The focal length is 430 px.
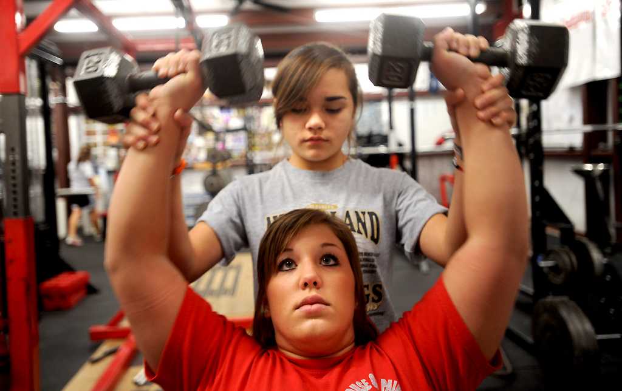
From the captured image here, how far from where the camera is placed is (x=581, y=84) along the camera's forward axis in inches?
171

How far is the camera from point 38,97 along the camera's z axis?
3.47m

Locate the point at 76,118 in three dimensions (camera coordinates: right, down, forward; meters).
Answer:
(-3.76, -1.24, 6.88)

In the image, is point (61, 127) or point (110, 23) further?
point (61, 127)

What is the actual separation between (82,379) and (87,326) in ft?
2.57

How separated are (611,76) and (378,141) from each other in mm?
2033

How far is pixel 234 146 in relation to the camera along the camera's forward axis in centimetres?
658

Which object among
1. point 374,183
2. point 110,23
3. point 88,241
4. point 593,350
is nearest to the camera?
point 374,183

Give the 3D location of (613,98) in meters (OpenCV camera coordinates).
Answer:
(2.86, -0.92, 4.06)

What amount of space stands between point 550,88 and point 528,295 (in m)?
2.59

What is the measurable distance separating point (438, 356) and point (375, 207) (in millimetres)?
344

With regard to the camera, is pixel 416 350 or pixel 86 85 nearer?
pixel 86 85

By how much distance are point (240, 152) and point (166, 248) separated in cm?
597

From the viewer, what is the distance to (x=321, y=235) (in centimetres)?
79

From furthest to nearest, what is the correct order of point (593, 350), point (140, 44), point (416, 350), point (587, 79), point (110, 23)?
point (587, 79), point (140, 44), point (110, 23), point (593, 350), point (416, 350)

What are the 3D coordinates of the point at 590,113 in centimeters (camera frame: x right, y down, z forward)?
(280, -82, 430)

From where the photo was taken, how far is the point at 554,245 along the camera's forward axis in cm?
430

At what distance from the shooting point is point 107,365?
2.26m

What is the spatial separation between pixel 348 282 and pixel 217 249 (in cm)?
29

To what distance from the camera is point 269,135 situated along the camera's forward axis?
583 cm

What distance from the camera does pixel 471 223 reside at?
2.12ft

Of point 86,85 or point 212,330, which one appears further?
point 212,330

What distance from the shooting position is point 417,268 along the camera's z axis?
386cm
